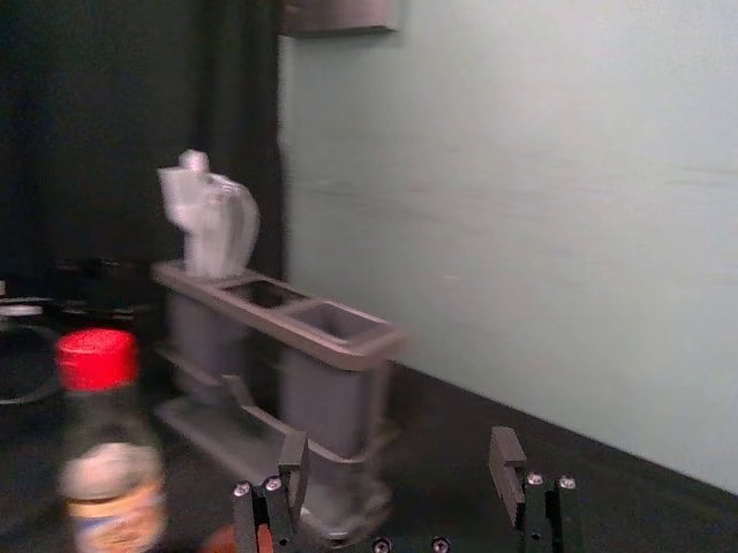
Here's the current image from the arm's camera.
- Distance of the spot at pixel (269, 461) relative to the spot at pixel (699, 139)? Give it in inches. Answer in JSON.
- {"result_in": 27.0}
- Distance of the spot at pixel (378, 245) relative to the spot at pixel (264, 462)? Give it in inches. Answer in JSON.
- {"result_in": 24.1}
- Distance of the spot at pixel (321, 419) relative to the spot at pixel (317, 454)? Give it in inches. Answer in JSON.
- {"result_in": 1.0}
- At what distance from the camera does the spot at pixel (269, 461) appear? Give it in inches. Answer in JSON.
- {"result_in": 15.6}
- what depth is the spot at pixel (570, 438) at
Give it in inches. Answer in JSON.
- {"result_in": 18.9}
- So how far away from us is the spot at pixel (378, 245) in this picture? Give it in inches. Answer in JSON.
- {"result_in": 37.5}
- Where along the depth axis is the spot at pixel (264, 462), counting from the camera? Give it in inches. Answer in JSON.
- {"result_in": 15.6}
